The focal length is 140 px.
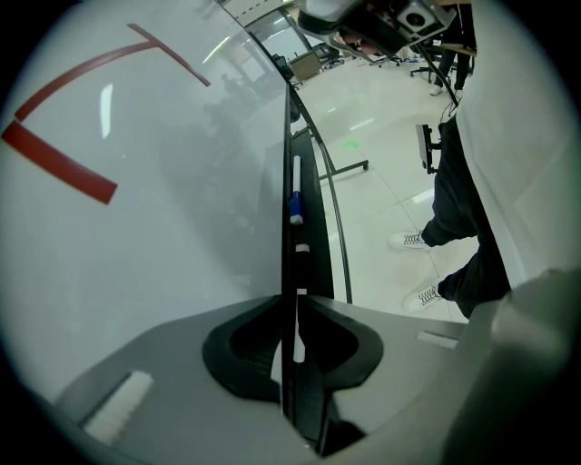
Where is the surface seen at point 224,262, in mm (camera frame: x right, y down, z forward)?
(-42, 21, 78)

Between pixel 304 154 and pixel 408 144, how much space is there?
1381mm

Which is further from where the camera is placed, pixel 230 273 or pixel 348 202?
pixel 348 202

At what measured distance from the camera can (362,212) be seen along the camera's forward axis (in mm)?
902

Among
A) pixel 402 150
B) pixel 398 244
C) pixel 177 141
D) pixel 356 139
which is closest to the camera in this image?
pixel 177 141

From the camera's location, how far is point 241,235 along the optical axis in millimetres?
96

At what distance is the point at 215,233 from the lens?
3.06 inches

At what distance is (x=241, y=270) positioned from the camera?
88 mm

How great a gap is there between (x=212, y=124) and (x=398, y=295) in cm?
97.5

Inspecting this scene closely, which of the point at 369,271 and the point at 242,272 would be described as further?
the point at 369,271

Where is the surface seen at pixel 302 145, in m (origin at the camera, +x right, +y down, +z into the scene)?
(0.018, -0.138, 0.206)

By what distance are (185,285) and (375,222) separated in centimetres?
99.2

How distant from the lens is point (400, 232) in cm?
70.2

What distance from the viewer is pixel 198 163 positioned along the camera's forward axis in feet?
0.245

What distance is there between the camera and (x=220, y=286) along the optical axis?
71mm

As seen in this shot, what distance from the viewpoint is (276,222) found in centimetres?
14.0

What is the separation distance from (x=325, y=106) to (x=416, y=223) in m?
2.153

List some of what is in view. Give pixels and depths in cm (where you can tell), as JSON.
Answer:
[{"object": "tray", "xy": [310, 227], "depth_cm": 14.6}, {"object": "marker", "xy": [299, 343]}]
